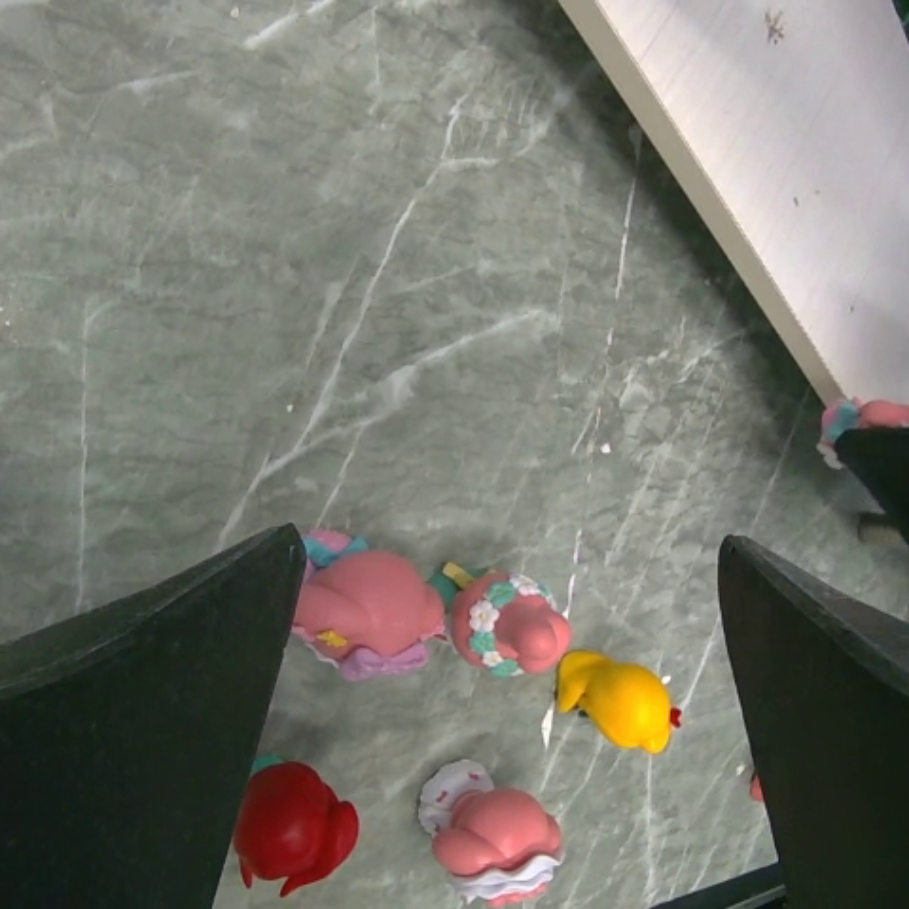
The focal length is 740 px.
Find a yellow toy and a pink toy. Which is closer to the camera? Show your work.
Yellow toy: pixel (623, 699), depth ~ 33.7 cm
Pink toy: pixel (497, 843), depth ~ 28.6 cm
Compare the depths: 28.6 < 33.7
Closer to the camera: pink toy
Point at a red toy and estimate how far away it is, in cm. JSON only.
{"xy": [296, 832], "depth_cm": 23.6}
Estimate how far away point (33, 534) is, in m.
0.226
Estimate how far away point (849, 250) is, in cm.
39.4
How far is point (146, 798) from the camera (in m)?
0.093
